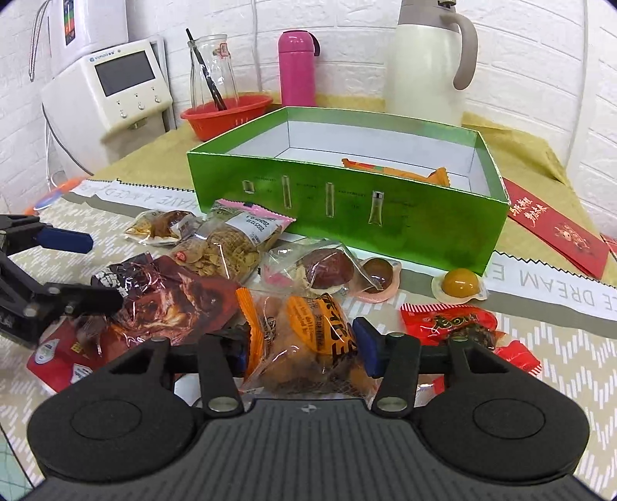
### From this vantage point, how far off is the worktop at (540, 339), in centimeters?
It's about 15.1 centimeters away.

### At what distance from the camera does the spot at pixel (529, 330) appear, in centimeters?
About 15.8 centimeters.

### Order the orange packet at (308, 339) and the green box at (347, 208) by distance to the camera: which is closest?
It's the orange packet.

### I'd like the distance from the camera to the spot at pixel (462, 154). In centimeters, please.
Somewhere near 32.8 centimeters.

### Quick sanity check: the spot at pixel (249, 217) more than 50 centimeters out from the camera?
No

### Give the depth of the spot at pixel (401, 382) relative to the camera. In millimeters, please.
About 65 millimeters from the camera.

